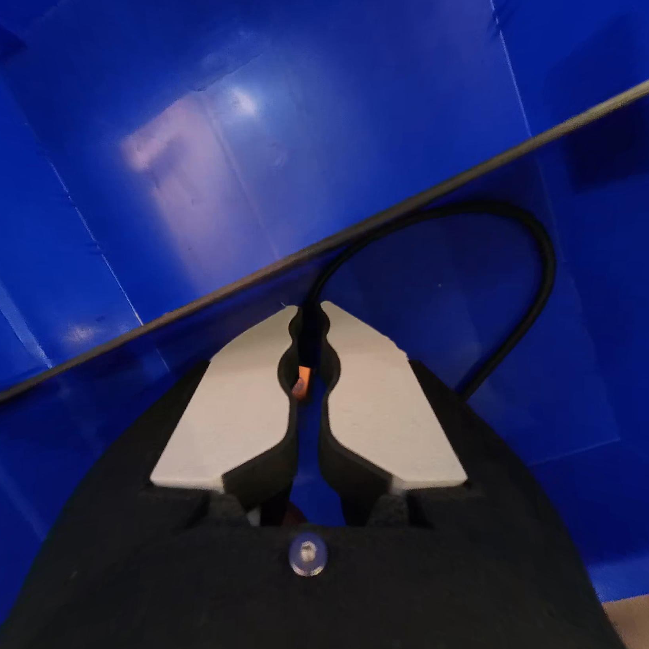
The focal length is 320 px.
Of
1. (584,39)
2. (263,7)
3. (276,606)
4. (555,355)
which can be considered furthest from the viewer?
(555,355)

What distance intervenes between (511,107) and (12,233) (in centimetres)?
18.9

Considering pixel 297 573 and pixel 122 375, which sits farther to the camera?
pixel 122 375

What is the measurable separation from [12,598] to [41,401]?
0.172ft

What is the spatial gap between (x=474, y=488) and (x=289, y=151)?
0.432 ft

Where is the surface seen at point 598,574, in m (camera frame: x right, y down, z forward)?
(0.094, 0.087, 0.112)

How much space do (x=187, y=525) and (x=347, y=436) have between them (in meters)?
0.036

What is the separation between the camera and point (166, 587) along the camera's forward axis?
4.3cm

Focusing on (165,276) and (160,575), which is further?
(165,276)

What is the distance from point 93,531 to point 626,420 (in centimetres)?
19.0

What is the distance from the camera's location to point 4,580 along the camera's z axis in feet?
0.255

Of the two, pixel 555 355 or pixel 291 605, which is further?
pixel 555 355

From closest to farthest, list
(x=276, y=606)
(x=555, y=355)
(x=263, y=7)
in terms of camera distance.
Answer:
(x=276, y=606) → (x=263, y=7) → (x=555, y=355)

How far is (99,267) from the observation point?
14.1 centimetres

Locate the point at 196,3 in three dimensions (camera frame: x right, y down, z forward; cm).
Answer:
(-5.0, -12.2, 12.3)

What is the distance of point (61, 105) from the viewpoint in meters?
0.132

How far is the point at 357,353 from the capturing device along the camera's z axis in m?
0.097

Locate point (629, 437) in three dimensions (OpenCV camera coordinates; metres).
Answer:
(0.132, 0.049, 0.143)

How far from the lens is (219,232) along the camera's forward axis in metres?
0.141

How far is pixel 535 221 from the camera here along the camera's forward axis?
0.129m

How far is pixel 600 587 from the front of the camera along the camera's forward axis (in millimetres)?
111

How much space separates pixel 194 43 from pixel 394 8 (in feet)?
0.252

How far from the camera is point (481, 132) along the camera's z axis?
12.7cm
